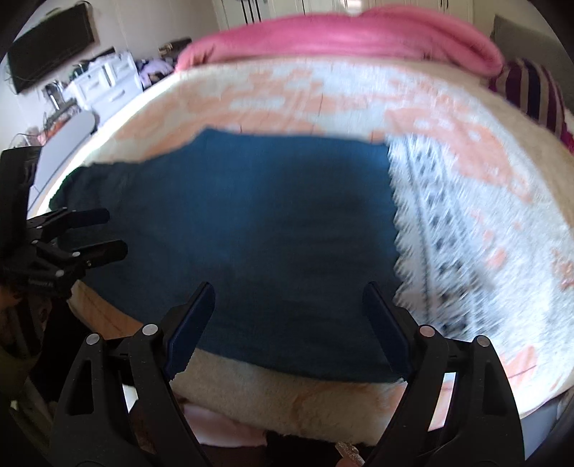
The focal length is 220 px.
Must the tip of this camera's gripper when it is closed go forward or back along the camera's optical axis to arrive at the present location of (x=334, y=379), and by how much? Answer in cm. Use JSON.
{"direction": "back", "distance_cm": 2.8}

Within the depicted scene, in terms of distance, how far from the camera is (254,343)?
12.0cm

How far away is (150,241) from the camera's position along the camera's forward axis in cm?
17.6

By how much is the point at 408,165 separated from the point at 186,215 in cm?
20.7

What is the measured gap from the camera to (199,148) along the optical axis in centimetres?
25.1

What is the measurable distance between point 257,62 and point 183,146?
562 millimetres

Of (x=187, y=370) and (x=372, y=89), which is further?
(x=372, y=89)

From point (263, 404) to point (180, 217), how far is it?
167 millimetres

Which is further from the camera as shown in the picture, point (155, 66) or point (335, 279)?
point (155, 66)

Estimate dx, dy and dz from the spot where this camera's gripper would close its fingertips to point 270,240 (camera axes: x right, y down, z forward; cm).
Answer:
(-1.3, -2.8, 2.9)

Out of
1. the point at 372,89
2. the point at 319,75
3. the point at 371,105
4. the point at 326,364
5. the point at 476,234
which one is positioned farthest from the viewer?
the point at 319,75

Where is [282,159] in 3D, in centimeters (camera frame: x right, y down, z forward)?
(-0.4, -6.9, 21.4)

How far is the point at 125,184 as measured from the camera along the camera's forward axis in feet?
0.780

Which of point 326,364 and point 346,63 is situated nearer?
point 326,364

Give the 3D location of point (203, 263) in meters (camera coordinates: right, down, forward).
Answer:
(-0.063, 0.026, 0.156)

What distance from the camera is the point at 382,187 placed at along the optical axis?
16.7 centimetres

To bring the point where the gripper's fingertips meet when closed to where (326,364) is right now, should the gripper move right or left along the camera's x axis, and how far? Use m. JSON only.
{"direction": "right", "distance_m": 0.021}

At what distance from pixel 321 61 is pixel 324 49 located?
16.9 cm

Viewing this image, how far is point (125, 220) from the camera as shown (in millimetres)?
199

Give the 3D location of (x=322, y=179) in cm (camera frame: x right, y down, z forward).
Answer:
(3.1, -4.3, 18.6)

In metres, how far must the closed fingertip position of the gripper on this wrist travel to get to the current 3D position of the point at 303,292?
0.010

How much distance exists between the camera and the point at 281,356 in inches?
4.46

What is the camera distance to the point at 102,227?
0.201 metres

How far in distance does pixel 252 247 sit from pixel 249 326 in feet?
0.186

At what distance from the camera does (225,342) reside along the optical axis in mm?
122

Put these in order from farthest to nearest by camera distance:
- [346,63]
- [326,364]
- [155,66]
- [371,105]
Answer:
1. [155,66]
2. [346,63]
3. [371,105]
4. [326,364]

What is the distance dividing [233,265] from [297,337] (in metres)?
0.067
